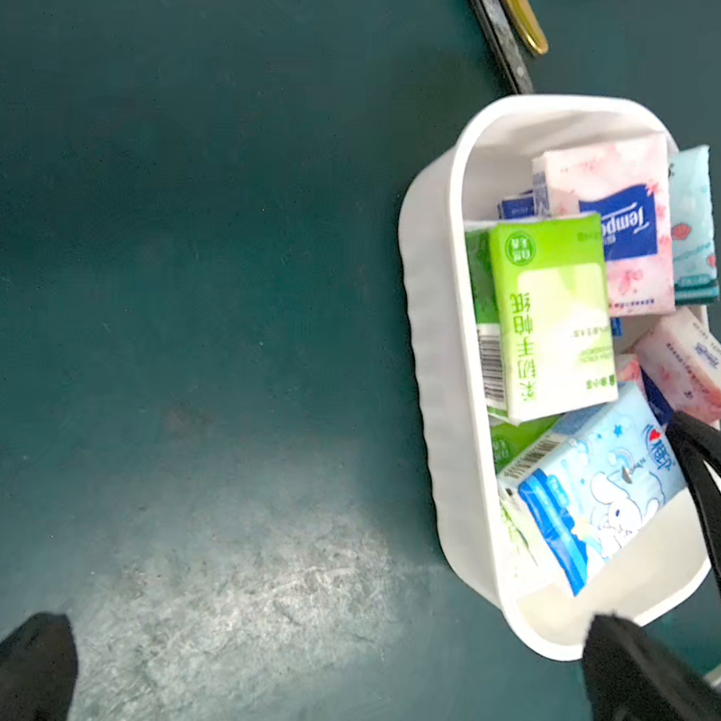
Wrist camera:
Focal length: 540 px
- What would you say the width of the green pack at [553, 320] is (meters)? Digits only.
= 0.051
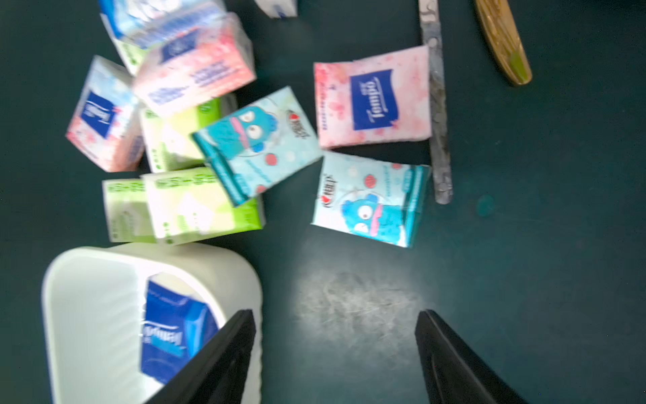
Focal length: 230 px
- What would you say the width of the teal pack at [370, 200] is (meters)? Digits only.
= 0.069
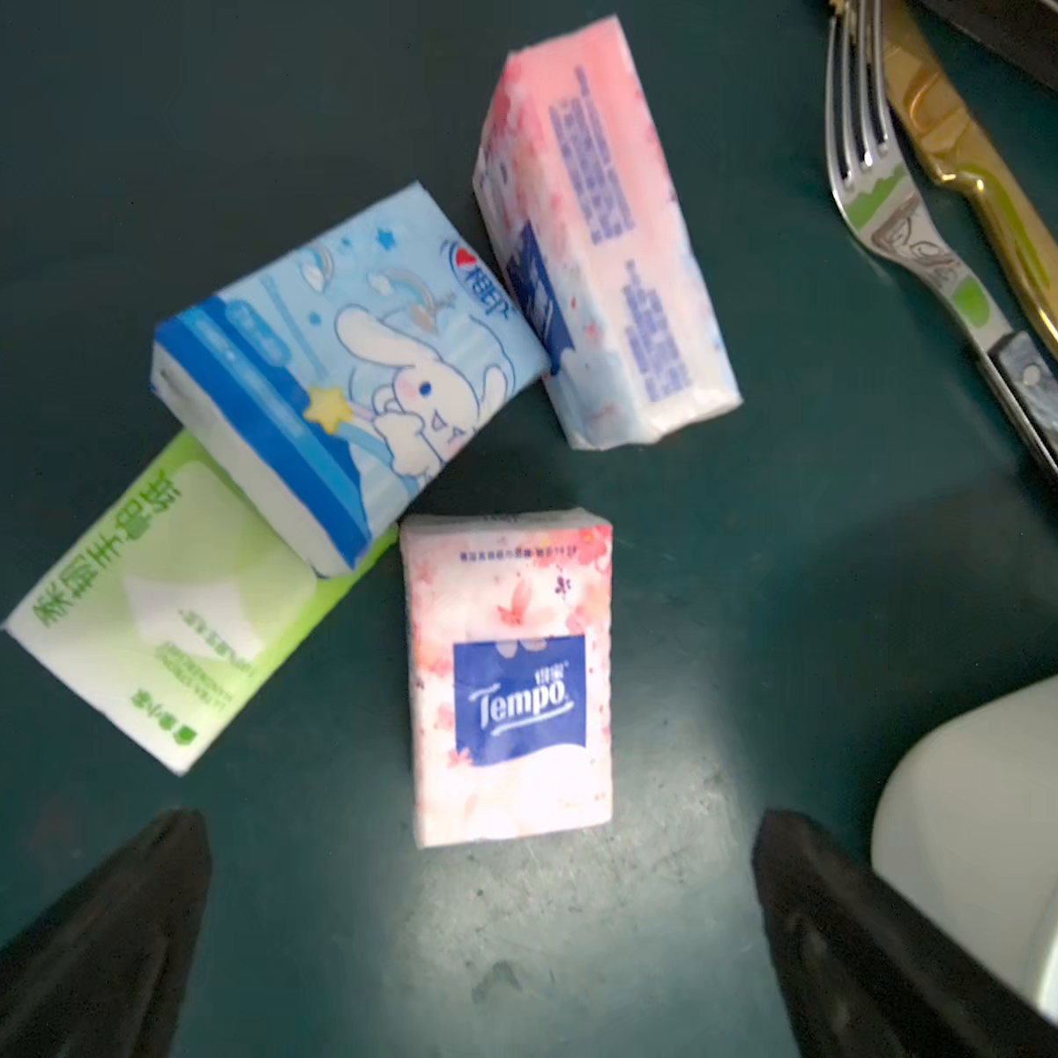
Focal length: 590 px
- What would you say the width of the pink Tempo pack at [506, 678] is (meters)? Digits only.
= 0.043
